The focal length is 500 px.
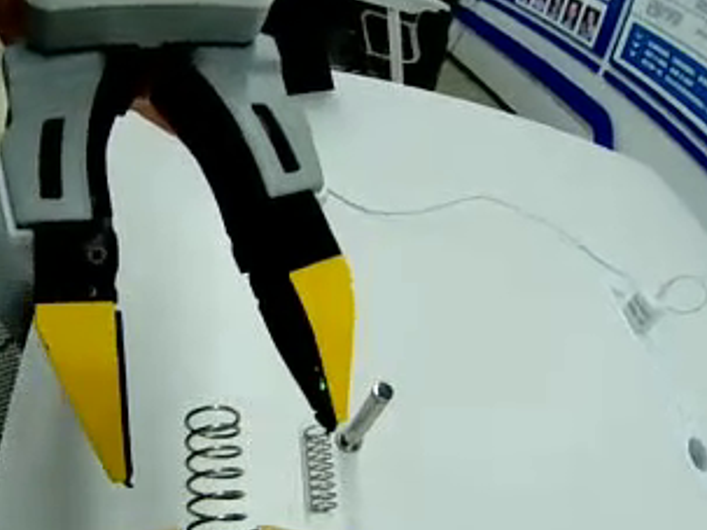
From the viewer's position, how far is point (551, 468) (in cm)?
32.4

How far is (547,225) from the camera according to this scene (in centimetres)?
59.6

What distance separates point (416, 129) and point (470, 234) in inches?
9.21

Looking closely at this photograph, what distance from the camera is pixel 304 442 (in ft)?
0.916

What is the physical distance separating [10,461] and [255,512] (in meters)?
0.140

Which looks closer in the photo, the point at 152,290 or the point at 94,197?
the point at 94,197

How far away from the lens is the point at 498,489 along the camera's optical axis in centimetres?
29.7

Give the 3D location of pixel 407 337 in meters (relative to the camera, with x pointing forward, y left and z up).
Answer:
(0.373, -0.042, -0.054)

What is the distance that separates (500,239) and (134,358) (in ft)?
1.303

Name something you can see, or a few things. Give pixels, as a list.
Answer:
- spring (218, 496)

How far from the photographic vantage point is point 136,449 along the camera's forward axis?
23.9 cm

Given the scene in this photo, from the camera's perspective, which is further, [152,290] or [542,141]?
[542,141]

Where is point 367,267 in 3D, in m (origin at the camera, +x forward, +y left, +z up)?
(0.419, -0.012, -0.002)

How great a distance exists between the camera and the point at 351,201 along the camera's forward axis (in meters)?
0.489

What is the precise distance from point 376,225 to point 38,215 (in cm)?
38.1

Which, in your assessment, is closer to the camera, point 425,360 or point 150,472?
point 150,472

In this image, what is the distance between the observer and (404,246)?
459 mm

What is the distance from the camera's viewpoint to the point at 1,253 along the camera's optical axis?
0.883 ft
